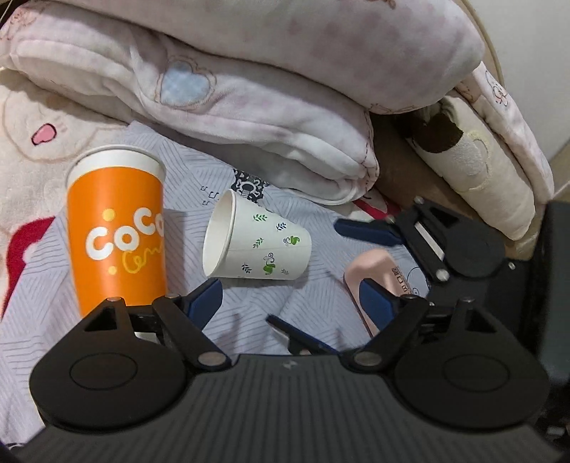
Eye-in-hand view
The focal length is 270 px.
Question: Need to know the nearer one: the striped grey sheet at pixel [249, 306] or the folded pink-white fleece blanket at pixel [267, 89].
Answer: The striped grey sheet

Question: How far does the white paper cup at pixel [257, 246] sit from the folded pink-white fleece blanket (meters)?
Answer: 0.171 m

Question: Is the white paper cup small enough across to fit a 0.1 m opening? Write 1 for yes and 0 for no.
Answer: 1

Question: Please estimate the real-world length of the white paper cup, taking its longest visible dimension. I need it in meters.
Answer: 0.095 m

